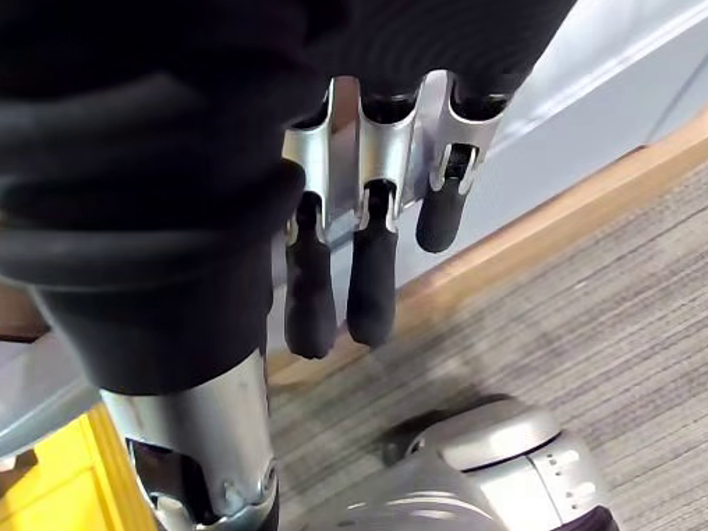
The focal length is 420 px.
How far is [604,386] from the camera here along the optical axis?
539 millimetres

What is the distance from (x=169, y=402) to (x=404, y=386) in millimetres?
556

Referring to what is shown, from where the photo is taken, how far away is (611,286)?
565 millimetres

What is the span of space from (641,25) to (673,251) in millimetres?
468

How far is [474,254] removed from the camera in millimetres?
412

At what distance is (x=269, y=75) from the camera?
5.0cm

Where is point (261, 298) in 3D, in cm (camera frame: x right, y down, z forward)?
(-1.5, 0.5, 6.4)

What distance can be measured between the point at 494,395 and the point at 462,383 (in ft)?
0.135

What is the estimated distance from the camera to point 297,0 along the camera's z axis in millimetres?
49

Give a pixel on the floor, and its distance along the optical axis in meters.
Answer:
[602,317], 0.558 meters

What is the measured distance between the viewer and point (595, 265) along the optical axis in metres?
0.574

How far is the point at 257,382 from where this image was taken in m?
0.070

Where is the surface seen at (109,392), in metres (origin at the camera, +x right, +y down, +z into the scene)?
(-0.036, 0.019, 0.058)

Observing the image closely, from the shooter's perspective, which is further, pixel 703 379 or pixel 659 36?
pixel 703 379

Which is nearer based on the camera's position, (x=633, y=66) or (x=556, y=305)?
(x=633, y=66)

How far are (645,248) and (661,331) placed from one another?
0.103 metres

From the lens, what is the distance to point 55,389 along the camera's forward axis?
0.459ft
